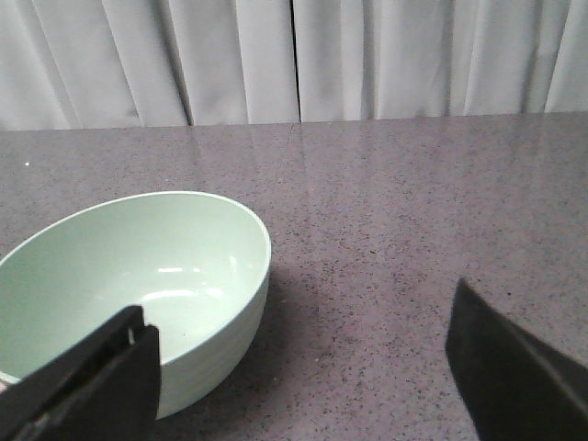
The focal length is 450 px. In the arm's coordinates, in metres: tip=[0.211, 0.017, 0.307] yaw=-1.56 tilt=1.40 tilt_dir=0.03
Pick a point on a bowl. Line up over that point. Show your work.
Bowl: at (182, 254)
Where the gripper would land: below the image
Offset right in the image ≈ -0.119 m
Offset up in the image ≈ 0.250 m
Image right, in the arm's axes = (cos(yaw), sin(yaw)) = (cos(-1.56), sin(-1.56)) = (0.011, -1.000)
Image up, in the arm's axes = (-sin(yaw), cos(yaw)) = (1.000, 0.011)
Move = offset right × image right + offset up × image up = -0.119 × (0.011, -1.000) + 0.250 × (1.000, 0.011) = (0.249, 0.122) m
Goal = tip + move = (0.211, 0.017) + (0.249, 0.122) = (0.460, 0.139) m
Distance to move = √(0.249² + 0.122²) = 0.277 m
Lined up to begin with (within 0.02 m)? 0.277 ≥ 0.02, so no
